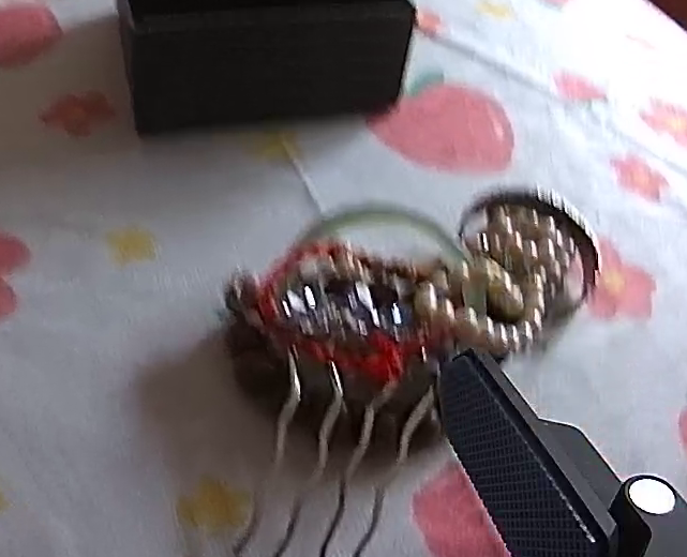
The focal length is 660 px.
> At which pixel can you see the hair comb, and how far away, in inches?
(334, 357), 8 in
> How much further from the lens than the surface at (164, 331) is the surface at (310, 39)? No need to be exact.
2 in
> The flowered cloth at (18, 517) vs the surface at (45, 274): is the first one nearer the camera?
yes
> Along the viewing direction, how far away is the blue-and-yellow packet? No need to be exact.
no blue-and-yellow packet visible
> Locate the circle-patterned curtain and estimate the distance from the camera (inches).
circle-patterned curtain not visible
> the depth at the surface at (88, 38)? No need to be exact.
13 in
